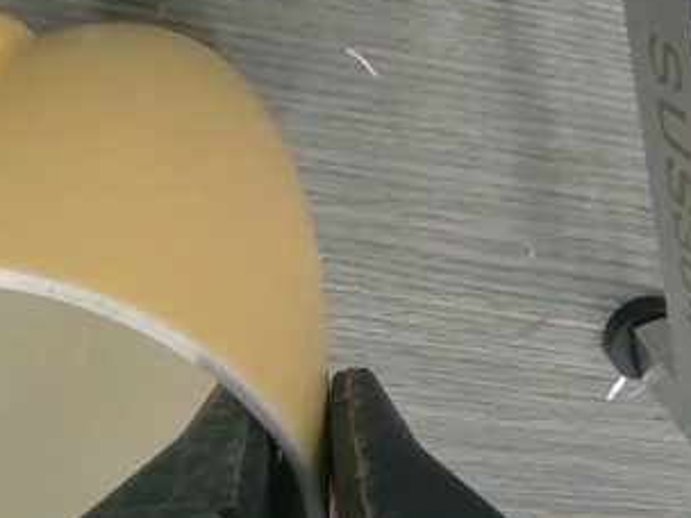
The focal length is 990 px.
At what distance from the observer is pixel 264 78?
230 millimetres

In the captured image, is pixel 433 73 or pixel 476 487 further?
pixel 476 487

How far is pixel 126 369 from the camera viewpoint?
0.164 metres

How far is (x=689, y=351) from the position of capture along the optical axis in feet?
0.687

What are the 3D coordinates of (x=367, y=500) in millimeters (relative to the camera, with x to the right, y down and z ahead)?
(2, 23, 92)

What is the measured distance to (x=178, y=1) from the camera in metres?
0.219

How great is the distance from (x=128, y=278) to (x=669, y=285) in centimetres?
14.0

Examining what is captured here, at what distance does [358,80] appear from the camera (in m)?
0.234

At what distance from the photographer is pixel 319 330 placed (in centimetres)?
13.4

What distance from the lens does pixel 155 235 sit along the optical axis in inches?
4.42

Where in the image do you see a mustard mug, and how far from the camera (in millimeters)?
(55, 166), 115 millimeters

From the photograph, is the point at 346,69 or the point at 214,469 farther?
the point at 346,69

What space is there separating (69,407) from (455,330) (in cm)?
13.4

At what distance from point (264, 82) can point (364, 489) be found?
0.152m

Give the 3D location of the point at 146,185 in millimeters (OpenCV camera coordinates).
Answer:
(-24, -9, 119)

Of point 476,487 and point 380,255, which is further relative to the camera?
point 476,487

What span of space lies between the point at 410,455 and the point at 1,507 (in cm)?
7.8

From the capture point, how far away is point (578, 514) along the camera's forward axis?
30.8 centimetres
